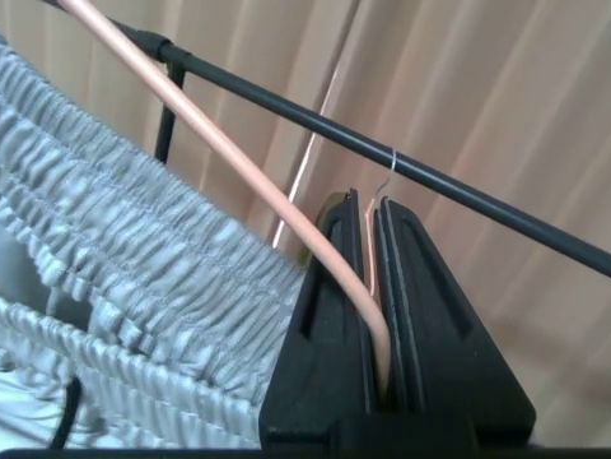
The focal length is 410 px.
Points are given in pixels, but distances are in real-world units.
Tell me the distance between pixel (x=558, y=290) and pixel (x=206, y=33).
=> 72.8 cm
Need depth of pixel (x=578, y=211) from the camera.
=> 60.9 cm
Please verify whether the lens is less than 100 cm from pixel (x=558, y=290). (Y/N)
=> Y
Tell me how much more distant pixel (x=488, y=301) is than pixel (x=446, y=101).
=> 11.8 cm
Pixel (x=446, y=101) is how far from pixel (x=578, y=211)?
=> 26.5 cm
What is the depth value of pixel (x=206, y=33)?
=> 69.8 cm
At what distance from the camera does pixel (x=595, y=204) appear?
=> 59.5 cm
